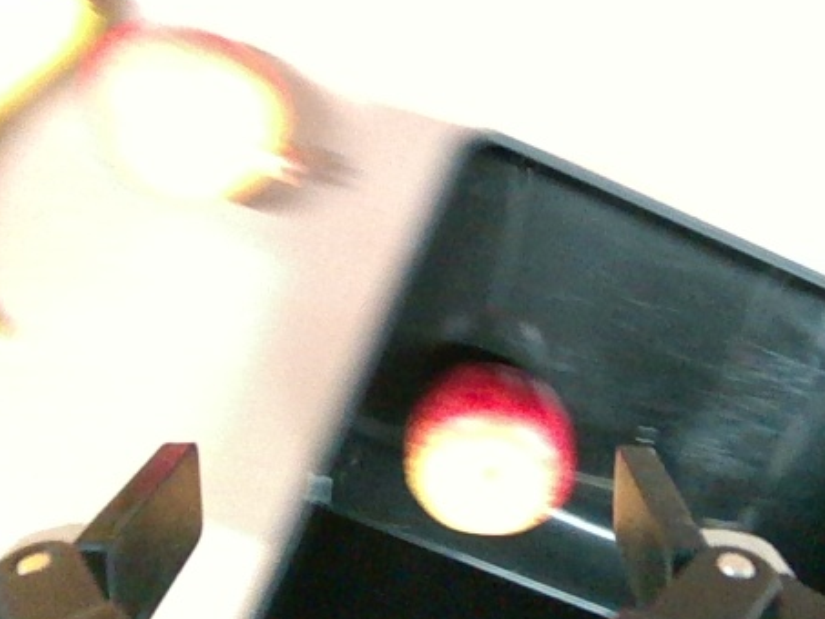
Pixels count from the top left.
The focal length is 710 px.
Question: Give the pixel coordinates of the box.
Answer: (738, 339)

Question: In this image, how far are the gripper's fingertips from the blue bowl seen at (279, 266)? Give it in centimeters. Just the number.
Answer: not in frame

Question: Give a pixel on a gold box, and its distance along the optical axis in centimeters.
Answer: not in view

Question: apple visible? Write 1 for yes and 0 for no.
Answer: 1

